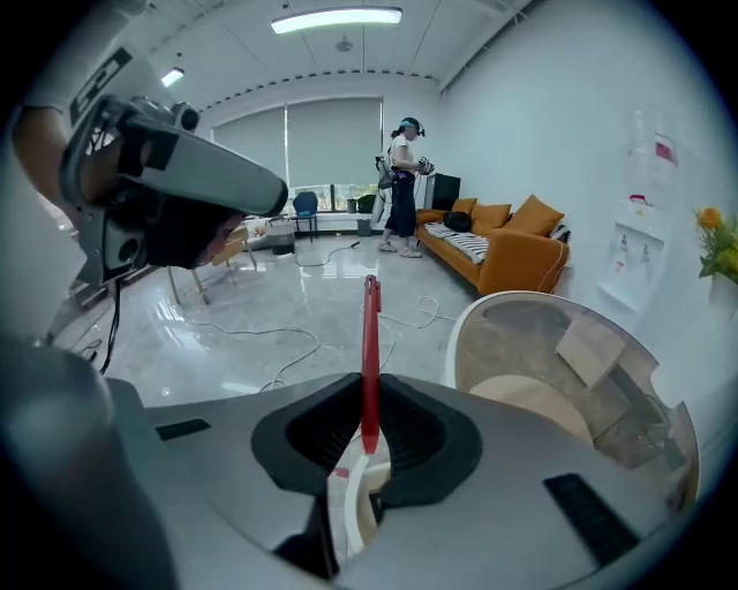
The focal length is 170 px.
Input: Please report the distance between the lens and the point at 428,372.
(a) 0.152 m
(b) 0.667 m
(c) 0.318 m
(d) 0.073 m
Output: b
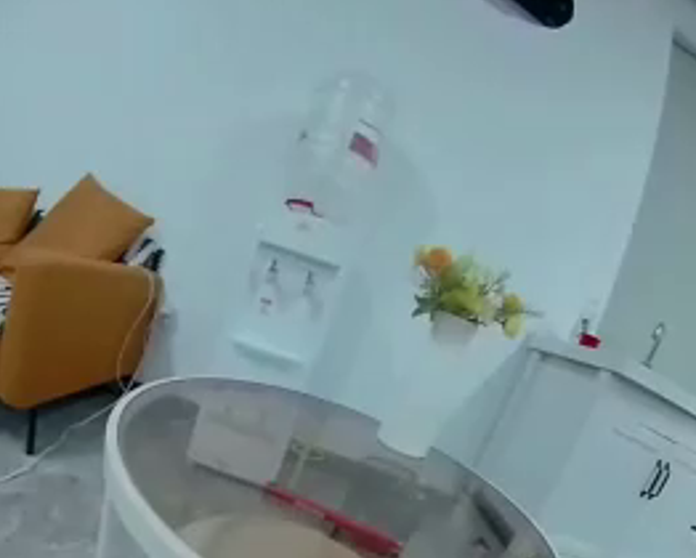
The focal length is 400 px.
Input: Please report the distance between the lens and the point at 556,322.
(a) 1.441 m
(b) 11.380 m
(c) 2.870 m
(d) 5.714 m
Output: a
